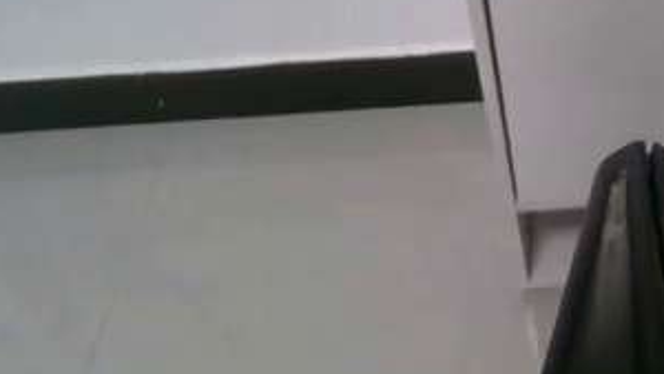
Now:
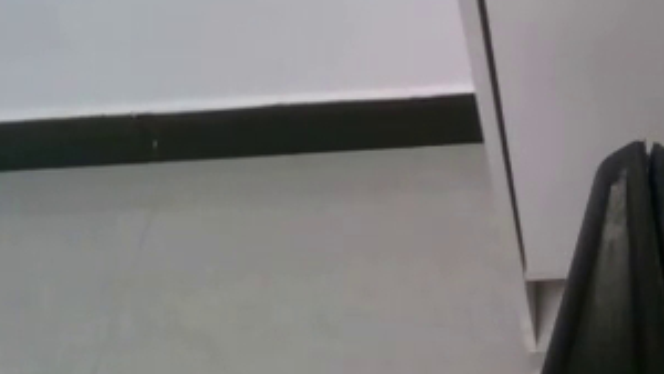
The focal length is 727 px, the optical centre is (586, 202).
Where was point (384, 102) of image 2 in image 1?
[380, 61]
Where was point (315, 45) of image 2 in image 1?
[315, 4]
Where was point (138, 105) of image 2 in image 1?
[145, 64]
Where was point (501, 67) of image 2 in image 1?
out of view
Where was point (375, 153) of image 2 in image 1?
[372, 112]
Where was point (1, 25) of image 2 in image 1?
out of view
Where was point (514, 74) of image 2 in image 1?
out of view
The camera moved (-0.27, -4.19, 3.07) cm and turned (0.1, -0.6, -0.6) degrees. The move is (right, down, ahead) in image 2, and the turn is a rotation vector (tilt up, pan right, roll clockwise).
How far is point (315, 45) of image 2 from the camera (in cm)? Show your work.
Match in image 1: (315, 4)
Lens distortion: small
With the camera's turn undone = (315, 4) rotated by (-0.1, 0.6, 0.6) degrees = (326, 3)
Disparity in y = 3 - 45 = -42 px
Pixels from centre = 3 - 202 = -199 px
Depth = (focal length * move down - pixels from centre * move ahead) / disparity = (727 * (-4.19) - (-199) * 3.07) / (-42) = (-3046.13 - (-610.93)) / (-42) = -2435.2 / (-42) = 58.0 cm
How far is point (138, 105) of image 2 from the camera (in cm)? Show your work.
Match in image 1: (145, 64)
Lens distortion: small
With the camera's turn undone = (145, 64) rotated by (-0.1, 0.6, 0.6) degrees = (157, 62)
Disparity in y = 62 - 105 = -43 px
Pixels from centre = 62 - 202 = -140 px
Depth = (focal length * move down - pixels from centre * move ahead) / disparity = (727 * (-4.19) - (-140) * 3.07) / (-43) = (-3046.13 - (-429.8)) / (-43) = -2616.33 / (-43) = 60.8 cm
